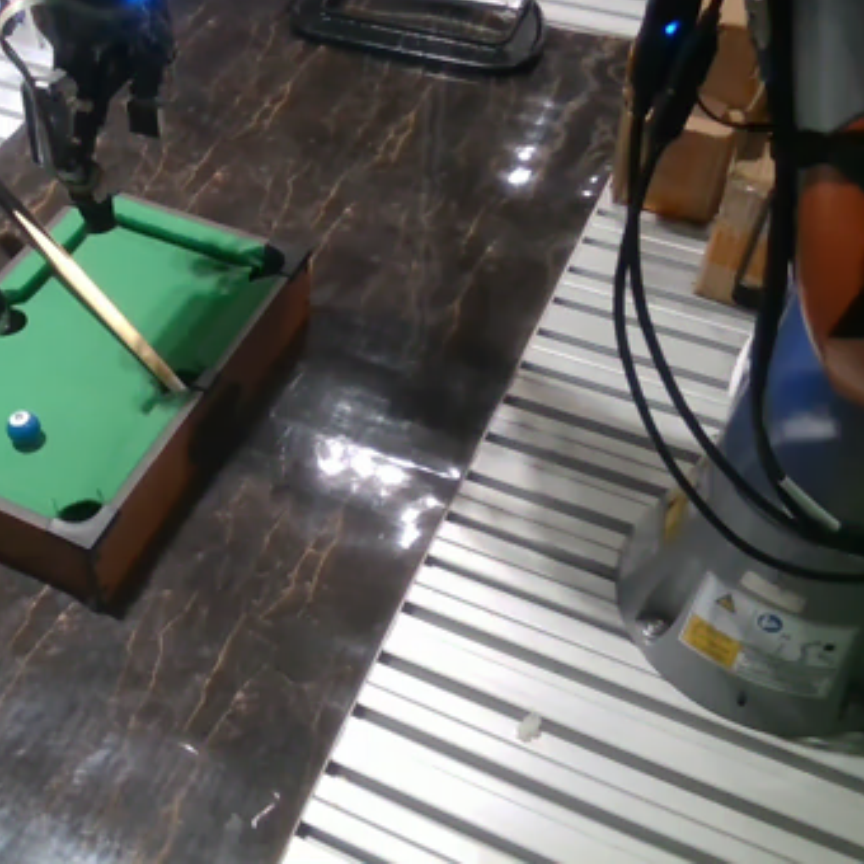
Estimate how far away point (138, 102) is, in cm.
84.6
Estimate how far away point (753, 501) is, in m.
0.676
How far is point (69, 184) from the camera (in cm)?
79.0
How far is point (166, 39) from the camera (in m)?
0.821
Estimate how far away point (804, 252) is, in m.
0.512
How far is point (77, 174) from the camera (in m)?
0.782
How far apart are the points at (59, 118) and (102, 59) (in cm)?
5.5
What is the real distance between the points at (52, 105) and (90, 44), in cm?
4.5
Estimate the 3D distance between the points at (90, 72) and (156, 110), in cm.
9.9
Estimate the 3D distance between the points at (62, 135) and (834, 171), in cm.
45.2
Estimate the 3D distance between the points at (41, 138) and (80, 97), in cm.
3.8
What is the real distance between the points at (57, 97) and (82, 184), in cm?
8.0
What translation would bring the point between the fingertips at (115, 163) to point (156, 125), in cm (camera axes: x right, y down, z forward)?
2.8, -3.1, 1.7
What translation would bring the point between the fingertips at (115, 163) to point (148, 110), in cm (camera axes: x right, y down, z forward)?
2.3, -4.1, 1.0
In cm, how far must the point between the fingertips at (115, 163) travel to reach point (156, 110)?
4.9
